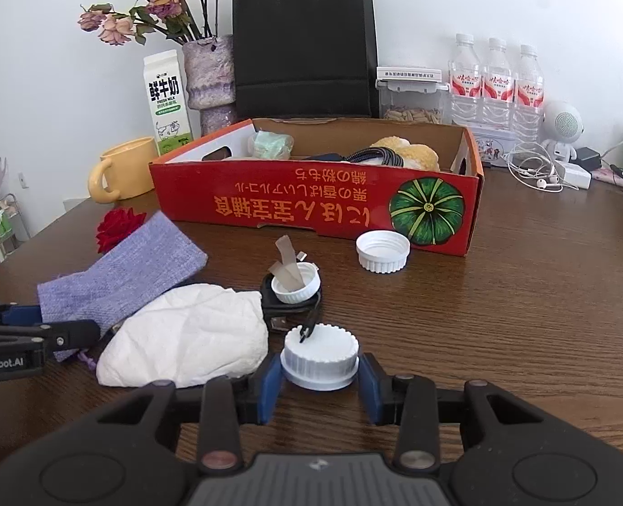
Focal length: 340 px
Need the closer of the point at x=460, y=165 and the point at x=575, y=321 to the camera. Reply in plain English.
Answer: Out of the point at x=460, y=165 and the point at x=575, y=321, closest to the camera is the point at x=575, y=321.
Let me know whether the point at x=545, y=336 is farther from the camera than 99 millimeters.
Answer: Yes
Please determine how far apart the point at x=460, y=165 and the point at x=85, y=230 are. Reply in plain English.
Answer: The direct distance between the point at x=460, y=165 and the point at x=85, y=230 works out to 496 millimeters.
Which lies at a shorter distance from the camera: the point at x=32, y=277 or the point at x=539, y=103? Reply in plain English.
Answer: Between the point at x=539, y=103 and the point at x=32, y=277, the nearer to the camera turns out to be the point at x=32, y=277.
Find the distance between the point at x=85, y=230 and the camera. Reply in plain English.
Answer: The depth of the point at x=85, y=230 is 388 millimeters.
